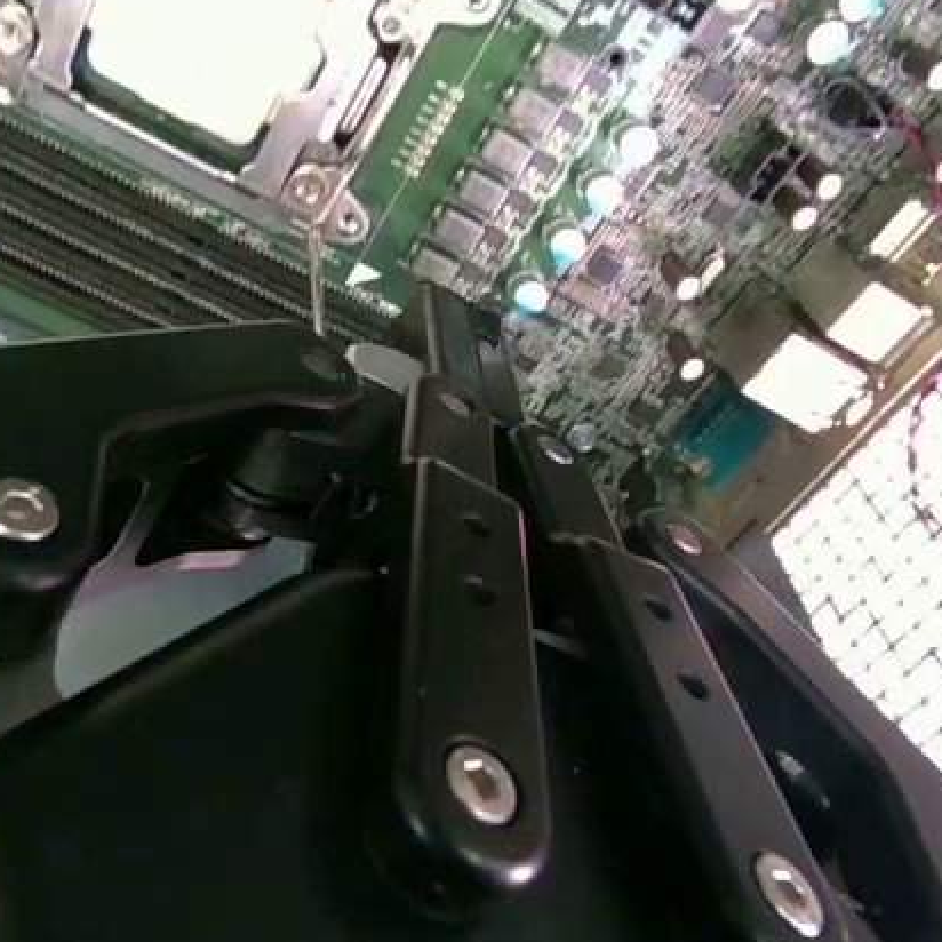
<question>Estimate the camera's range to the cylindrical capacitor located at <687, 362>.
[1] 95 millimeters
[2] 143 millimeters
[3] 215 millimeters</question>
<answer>3</answer>
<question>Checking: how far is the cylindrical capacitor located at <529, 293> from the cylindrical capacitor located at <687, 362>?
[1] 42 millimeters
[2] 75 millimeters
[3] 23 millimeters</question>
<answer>1</answer>
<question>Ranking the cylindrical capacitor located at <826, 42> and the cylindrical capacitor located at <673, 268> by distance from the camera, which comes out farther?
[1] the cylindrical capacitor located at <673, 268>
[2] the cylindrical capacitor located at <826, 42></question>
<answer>1</answer>
